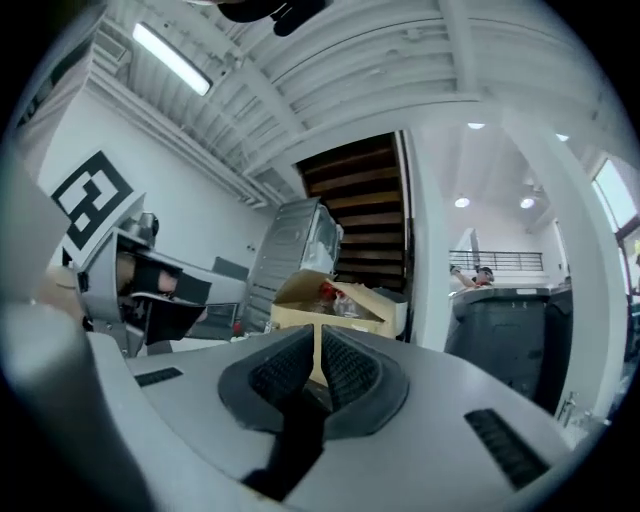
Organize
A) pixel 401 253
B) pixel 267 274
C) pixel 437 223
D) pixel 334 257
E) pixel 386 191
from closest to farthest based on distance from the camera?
pixel 437 223
pixel 267 274
pixel 334 257
pixel 386 191
pixel 401 253

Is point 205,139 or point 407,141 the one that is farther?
point 205,139

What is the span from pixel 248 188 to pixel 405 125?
222.4cm

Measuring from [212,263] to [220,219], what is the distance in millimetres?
719

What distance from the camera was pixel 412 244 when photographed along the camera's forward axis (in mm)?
2127

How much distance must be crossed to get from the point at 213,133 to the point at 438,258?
283.9 cm

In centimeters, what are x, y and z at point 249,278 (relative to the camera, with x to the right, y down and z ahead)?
(-125.6, 45.2, 253.0)

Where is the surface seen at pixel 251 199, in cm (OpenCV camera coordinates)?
(-119.8, -94.0, 243.1)

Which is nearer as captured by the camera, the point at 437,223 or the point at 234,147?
the point at 437,223

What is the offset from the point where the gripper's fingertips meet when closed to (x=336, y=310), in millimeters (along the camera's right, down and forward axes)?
(97, 261, 687)

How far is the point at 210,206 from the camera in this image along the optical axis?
6.632ft

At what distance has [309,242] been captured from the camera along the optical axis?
1.137 metres

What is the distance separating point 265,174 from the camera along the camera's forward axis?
203.9 centimetres

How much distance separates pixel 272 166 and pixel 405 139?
1.596m

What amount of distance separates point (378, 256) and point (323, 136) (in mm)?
1651

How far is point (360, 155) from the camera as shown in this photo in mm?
1421

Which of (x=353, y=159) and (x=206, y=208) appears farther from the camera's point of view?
(x=206, y=208)

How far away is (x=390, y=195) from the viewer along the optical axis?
1.565 m

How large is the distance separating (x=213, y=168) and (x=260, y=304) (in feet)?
6.927

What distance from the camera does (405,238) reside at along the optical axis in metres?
1.705

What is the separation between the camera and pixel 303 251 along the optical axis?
1.092 m

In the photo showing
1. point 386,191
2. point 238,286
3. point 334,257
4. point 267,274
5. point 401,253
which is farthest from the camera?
point 401,253

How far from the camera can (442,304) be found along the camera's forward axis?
522 millimetres

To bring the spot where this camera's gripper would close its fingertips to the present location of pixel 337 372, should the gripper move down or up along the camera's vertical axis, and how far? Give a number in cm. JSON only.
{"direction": "down", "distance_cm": 2.4}

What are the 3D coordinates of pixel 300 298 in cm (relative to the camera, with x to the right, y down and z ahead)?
(-11.9, 27.7, 89.5)

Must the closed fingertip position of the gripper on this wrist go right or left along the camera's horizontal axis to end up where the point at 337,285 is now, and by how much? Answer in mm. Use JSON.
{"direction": "right", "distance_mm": 68}

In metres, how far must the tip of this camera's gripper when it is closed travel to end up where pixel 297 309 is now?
0.839
